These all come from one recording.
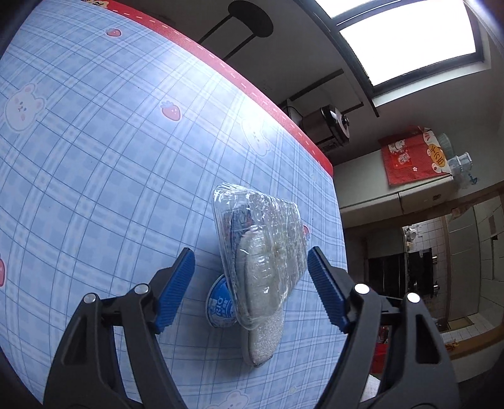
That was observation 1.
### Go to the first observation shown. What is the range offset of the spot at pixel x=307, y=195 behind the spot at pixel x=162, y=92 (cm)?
16.3 cm

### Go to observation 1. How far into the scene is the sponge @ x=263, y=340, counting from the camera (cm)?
15.1 cm

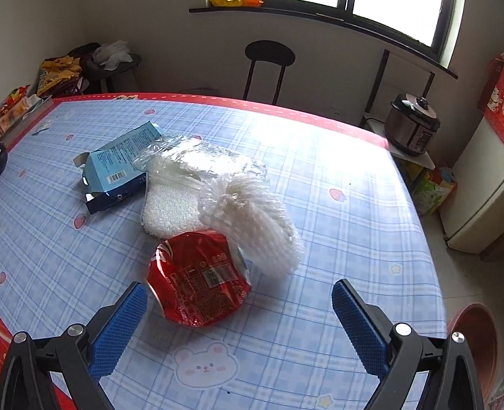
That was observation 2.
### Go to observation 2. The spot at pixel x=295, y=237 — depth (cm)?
22.2 cm

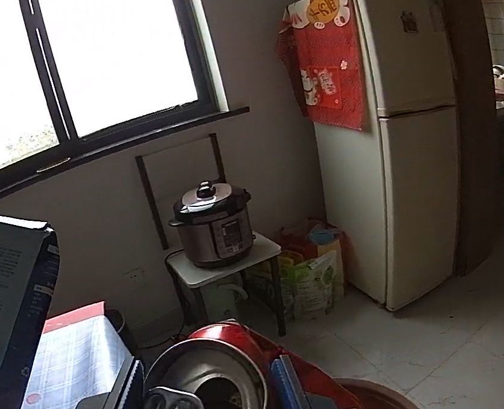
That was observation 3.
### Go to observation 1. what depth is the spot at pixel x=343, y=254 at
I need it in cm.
36.9 cm

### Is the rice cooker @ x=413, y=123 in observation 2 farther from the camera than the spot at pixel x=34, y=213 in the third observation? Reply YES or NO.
NO

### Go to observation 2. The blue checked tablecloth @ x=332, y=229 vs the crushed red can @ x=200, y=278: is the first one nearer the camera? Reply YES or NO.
NO

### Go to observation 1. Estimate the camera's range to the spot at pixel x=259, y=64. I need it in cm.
95.4 cm

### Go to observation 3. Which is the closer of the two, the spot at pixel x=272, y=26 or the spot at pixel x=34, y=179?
the spot at pixel x=34, y=179

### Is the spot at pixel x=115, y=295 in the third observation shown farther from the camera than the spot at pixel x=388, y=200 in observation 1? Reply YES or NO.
YES

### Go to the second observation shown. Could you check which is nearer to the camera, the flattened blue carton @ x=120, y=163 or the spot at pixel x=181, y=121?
the flattened blue carton @ x=120, y=163

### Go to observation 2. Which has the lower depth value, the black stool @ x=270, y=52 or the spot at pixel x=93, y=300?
the spot at pixel x=93, y=300

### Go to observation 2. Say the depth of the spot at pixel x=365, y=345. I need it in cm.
7.0 cm

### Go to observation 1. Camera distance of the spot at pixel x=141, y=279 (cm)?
13.4 cm

